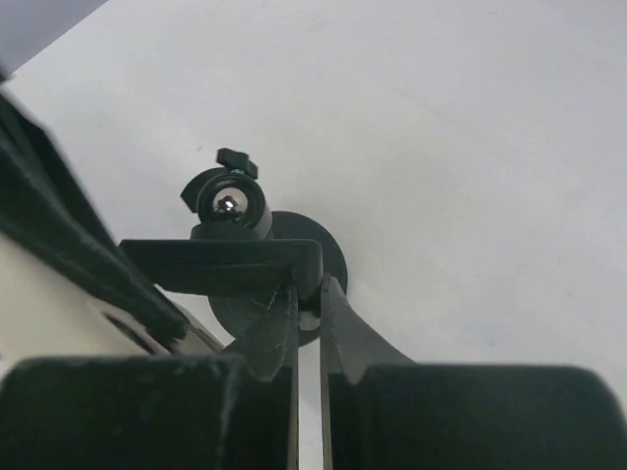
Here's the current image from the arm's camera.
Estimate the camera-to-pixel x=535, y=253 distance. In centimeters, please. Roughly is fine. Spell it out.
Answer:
thirty-one centimetres
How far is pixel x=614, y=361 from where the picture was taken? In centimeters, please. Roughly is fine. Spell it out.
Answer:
twenty-seven centimetres
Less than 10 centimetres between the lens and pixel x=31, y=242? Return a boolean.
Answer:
true
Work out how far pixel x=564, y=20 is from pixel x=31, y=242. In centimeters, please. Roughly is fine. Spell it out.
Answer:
forty-nine centimetres
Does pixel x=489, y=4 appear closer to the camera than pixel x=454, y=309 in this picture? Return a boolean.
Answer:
false
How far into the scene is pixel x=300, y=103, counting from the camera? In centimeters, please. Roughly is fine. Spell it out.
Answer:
forty-one centimetres
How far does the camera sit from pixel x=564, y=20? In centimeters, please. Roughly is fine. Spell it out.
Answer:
forty centimetres
